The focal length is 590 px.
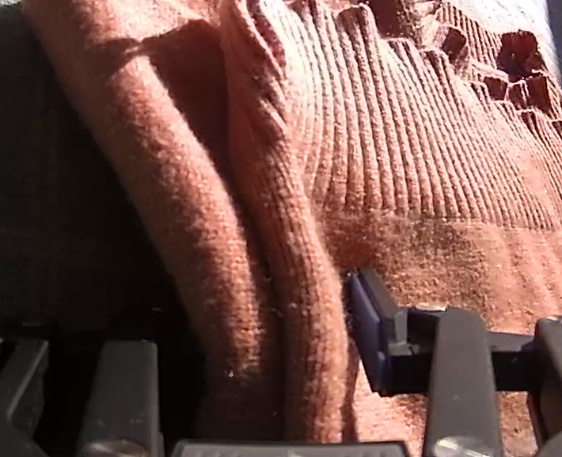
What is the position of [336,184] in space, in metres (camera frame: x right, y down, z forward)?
(0.014, -0.011, 0.149)

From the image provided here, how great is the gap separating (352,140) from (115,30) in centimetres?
7.7

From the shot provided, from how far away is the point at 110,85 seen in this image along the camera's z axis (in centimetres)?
10.1

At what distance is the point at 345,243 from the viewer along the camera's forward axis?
5.78 inches

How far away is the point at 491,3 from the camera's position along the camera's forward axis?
1.318 feet

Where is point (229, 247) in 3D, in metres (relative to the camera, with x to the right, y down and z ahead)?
(-0.009, 0.003, 0.104)

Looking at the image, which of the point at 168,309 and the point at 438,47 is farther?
the point at 438,47

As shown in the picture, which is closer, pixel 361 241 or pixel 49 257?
pixel 49 257

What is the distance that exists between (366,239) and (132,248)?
2.36 inches

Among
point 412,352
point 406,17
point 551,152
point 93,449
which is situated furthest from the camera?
point 551,152

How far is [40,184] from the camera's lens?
0.381 ft

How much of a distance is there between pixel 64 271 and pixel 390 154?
0.097 meters

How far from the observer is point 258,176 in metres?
0.111

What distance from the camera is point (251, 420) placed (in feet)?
0.338

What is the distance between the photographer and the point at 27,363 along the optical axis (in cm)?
8.1

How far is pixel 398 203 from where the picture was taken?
0.162 m

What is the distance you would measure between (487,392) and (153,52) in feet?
0.272

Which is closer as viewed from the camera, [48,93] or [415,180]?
[48,93]

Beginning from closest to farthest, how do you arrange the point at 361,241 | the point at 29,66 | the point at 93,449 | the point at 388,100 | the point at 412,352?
the point at 93,449 < the point at 412,352 < the point at 29,66 < the point at 361,241 < the point at 388,100

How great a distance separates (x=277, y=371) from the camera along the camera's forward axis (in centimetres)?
10.6

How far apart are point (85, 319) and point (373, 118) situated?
101 millimetres

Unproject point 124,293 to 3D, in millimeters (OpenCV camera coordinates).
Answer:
(-33, 14, 122)

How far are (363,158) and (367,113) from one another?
1.9cm
